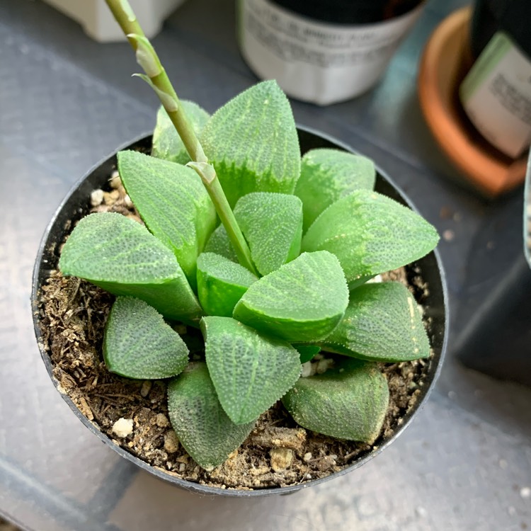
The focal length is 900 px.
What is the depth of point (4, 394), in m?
0.230
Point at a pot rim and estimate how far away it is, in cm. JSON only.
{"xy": [167, 473], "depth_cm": 16.9}
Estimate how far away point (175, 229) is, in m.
0.171
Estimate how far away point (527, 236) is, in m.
0.229
